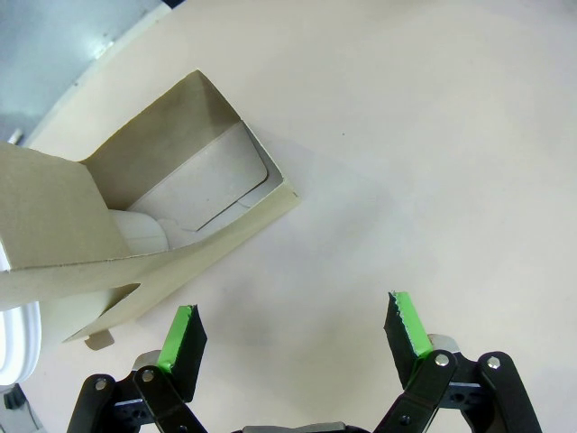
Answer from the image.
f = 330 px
what depth is point (428, 47) at
Give it in cm. Digits only. Answer: 24.1
What's the depth of the carrier at pixel (181, 180) in this frame? Give it in cm. Digits only. Answer: 26.1
What distance is there between point (547, 357) and the carrier at pixel (181, 180)? Give it in cm. Digits only. Answer: 35.7
Distance of point (334, 61) from the lens? Give it in cm. Digits only. Answer: 25.2
How far would I have to move to get from point (514, 108) to point (536, 161) in a straight line? Give it in cm. Digits only. Answer: 5.0
distance from camera to point (455, 280)? Give it in cm. Digits only. Answer: 22.4
From the viewpoint of this shot, is point (336, 88) under 13 centimetres away? Answer yes or no. Answer: No
